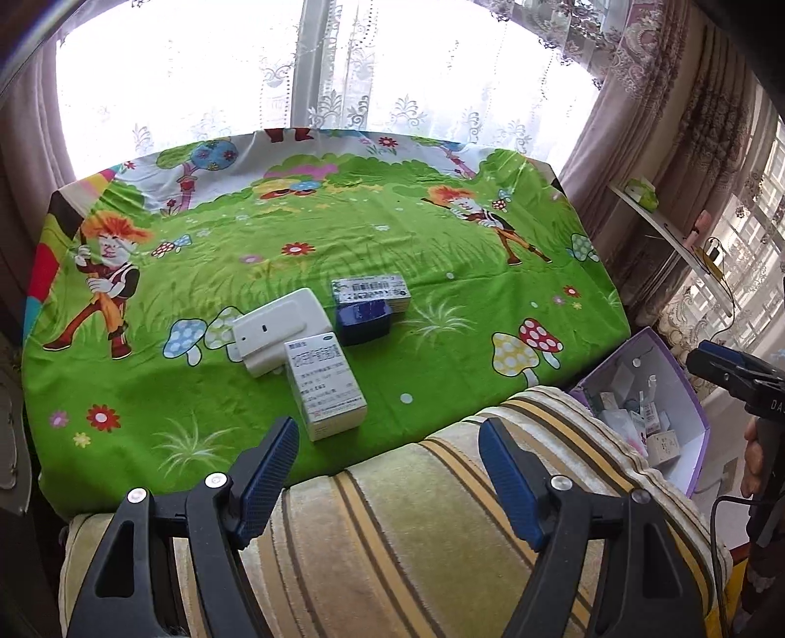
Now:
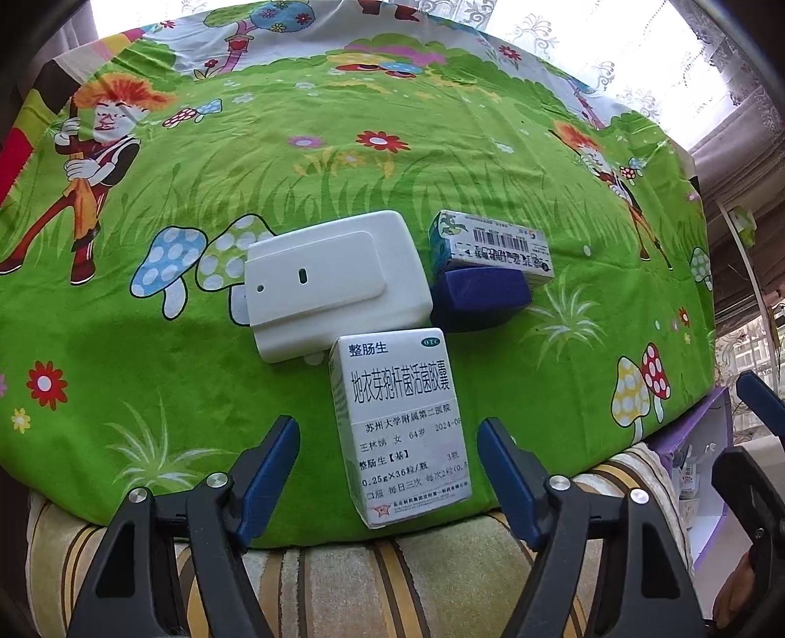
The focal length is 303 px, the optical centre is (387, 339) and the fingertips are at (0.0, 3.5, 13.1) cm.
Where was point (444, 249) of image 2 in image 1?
[336, 300]
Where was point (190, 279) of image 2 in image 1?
[201, 345]
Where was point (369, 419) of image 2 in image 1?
[303, 372]
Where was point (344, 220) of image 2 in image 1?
[280, 298]
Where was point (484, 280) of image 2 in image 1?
[360, 309]
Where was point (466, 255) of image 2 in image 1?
[348, 300]
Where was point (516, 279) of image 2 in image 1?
[380, 304]
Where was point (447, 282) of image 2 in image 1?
[338, 315]
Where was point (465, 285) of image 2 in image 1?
[350, 314]
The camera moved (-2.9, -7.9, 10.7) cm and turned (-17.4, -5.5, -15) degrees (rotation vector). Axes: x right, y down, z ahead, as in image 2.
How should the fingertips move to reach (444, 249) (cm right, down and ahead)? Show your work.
In image 1: (336, 300)
Lens distortion: small
With the camera's turn undone = (336, 300) rotated by (17.4, 5.5, 15) degrees = (388, 192)
Shift in y = 192 − 249 = -57 px
Pixels from centre = 192 − 339 = -147 px
Depth = (focal length × move down − pixels from centre × move ahead) ÷ shift = (303 × (-7.9) − (-147) × 10.7) ÷ (-57) = (-2393.7 − (-1572.9)) ÷ (-57) = -820.8 ÷ (-57) = 14.4 cm
Right of the camera ≈ 2.9 cm
Down from the camera ≈ -4.5 cm
Offset = (right, down, depth) − fingertips = (2.9, -4.5, 14.4) − (0.0, 3.5, 13.1) = (2.9, -8.0, 1.3) cm
Between the fingers? no
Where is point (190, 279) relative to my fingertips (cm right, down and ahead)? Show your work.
In image 1: (201, 345)
Lens distortion: noticeable, but triangulation still works here
With the camera's turn undone = (201, 345) rotated by (17.4, 5.5, 15) degrees = (245, 207)
Shift in y = 207 − 279 = -72 px
Pixels from centre = 207 − 339 = -132 px
Depth = (focal length × move down − pixels from centre × move ahead) ÷ shift = (303 × (-7.9) − (-132) × 10.7) ÷ (-72) = (-2393.7 − (-1412.4)) ÷ (-72) = -981.3 ÷ (-72) = 13.6 cm
Right of the camera ≈ -10.6 cm
Down from the camera ≈ -3.2 cm
Offset = (right, down, depth) − fingertips = (-10.6, -3.2, 13.6) − (0.0, 3.5, 13.1) = (-10.6, -6.7, 0.5) cm
Between the fingers? no
